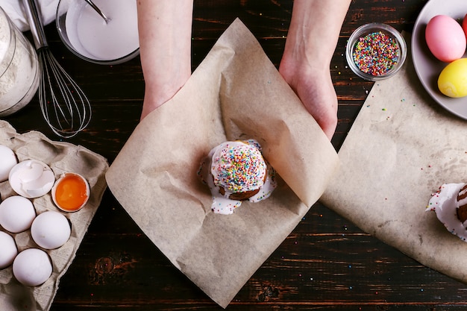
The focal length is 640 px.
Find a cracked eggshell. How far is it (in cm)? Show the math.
Pixel: (31, 178)
Edges: (8, 177), (54, 180)
Apparent size = √((54 - 8)² + (180 - 177)²) = 46 px
Real size ≈ 5.1 cm
Distance = focal length · real size / apparent size = 640 · 5.1 / 46 = 71.0 cm
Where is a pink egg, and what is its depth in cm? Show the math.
Pixel: (445, 38)
Edges: (435, 16), (455, 60)
Apparent size = √((455 - 435)² + (60 - 16)²) = 48 px
Real size ≈ 5.4 cm
Distance = focal length · real size / apparent size = 640 · 5.4 / 48 = 72.0 cm
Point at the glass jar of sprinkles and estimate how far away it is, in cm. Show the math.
Pixel: (375, 51)
Edges: (345, 57), (406, 45)
Apparent size = √((406 - 345)² + (57 - 45)²) = 62 px
Real size ≈ 7.3 cm
Distance = focal length · real size / apparent size = 640 · 7.3 / 62 = 75.4 cm
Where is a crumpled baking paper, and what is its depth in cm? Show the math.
Pixel: (200, 129)
Edges: (186, 274), (258, 44)
Apparent size = √((258 - 186)² + (274 - 44)²) = 241 px
Real size ≈ 26.1 cm
Distance = focal length · real size / apparent size = 640 · 26.1 / 241 = 69.3 cm
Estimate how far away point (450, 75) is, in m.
0.712
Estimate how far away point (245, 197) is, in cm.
70.2
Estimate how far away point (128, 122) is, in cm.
75.3
